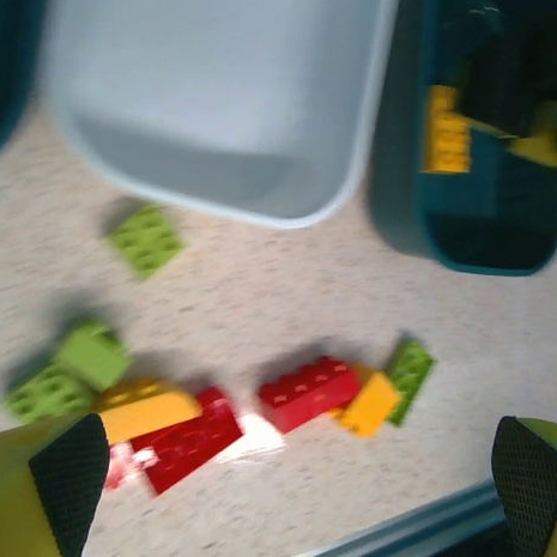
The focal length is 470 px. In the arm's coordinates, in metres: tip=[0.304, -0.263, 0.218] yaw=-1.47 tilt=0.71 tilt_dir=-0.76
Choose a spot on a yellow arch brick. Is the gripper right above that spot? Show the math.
Yellow arch brick: pixel (143, 406)
Spot straight below the gripper: (109, 318)
Offset right in the image ≈ 0.011 m
Offset up in the image ≈ -0.043 m
Image right, in the arm's axes = (cos(yaw), sin(yaw)) = (cos(-1.47), sin(-1.47)) = (0.101, -0.995)
Image up, in the arm's axes = (-sin(yaw), cos(yaw)) = (0.995, 0.101)
Move = offset right × image right + offset up × image up = 0.011 × (0.101, -0.995) + (-0.043) × (0.995, 0.101) = (-0.042, -0.015) m
Target = tip + move = (0.304, -0.263) + (-0.042, -0.015) = (0.262, -0.278) m
Distance to move = √((-0.042)² + (-0.015)²) = 0.045 m
Lined up (within 0.02 m)? 0.045 ≥ 0.02, so no
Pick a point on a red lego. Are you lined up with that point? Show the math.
Red lego: pixel (326, 383)
Spot straight below the gripper: (109, 318)
Offset right in the image ≈ 0.127 m
Offset up in the image ≈ -0.047 m
Image right, in the arm's axes = (cos(yaw), sin(yaw)) = (cos(-1.47), sin(-1.47)) = (0.101, -0.995)
Image up, in the arm's axes = (-sin(yaw), cos(yaw)) = (0.995, 0.101)
Move = offset right × image right + offset up × image up = 0.127 × (0.101, -0.995) + (-0.047) × (0.995, 0.101) = (-0.034, -0.131) m
Target = tip + move = (0.304, -0.263) + (-0.034, -0.131) = (0.270, -0.394) m
Distance to move = √((-0.034)² + (-0.131)²) = 0.135 m
Lined up (within 0.02 m)? 0.135 ≥ 0.02, so no
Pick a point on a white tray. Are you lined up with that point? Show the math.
White tray: pixel (215, 96)
Spot straight below the gripper: (109, 318)
Offset right in the image ≈ 0.062 m
Offset up in the image ≈ 0.134 m
Image right, in the arm's axes = (cos(yaw), sin(yaw)) = (cos(-1.47), sin(-1.47)) = (0.101, -0.995)
Image up, in the arm's axes = (-sin(yaw), cos(yaw)) = (0.995, 0.101)
Move = offset right × image right + offset up × image up = 0.062 × (0.101, -0.995) + 0.134 × (0.995, 0.101) = (0.140, -0.048) m
Target = tip + move = (0.304, -0.263) + (0.140, -0.048) = (0.444, -0.311) m
Distance to move = √(0.140² + (-0.048)²) = 0.148 m
Lined up (within 0.02 m)? 0.148 ≥ 0.02, so no
